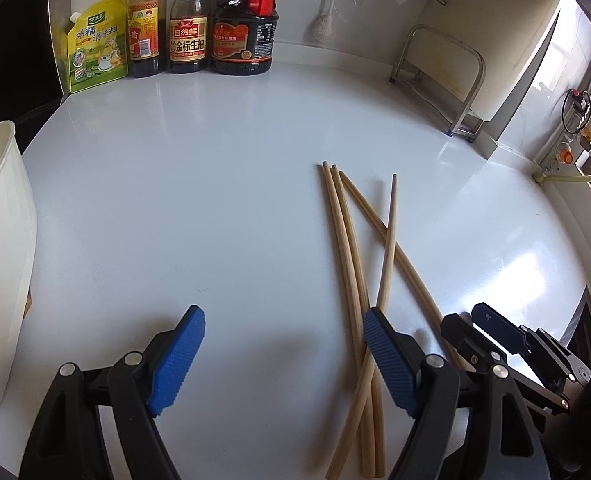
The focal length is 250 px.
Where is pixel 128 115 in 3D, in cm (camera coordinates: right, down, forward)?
(-19.9, -15.2, 22.4)

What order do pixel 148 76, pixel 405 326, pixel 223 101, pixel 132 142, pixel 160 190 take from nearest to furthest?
pixel 405 326
pixel 160 190
pixel 132 142
pixel 223 101
pixel 148 76

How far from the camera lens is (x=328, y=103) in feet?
0.999

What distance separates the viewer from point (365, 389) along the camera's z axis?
0.114 meters

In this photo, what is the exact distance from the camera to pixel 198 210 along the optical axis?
0.167 m

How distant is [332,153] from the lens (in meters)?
0.234

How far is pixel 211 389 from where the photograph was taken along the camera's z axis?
0.107 metres

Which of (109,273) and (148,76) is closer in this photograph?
(109,273)

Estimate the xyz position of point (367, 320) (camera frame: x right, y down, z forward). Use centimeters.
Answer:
(3.6, 3.9, 11.4)

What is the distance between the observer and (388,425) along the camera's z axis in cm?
11.0

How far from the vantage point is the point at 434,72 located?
343 millimetres

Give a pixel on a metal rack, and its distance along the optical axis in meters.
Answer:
[449, 79], 0.315 meters

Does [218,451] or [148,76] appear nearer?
[218,451]

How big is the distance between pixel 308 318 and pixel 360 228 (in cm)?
8.3

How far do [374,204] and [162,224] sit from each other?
167 mm

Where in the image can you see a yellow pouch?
(97,46)

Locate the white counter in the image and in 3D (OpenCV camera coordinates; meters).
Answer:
[203,198], at (-0.067, -0.031, 0.174)

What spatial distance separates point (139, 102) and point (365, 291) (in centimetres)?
33.7

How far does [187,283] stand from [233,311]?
3.3cm

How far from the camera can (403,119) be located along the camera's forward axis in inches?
13.19
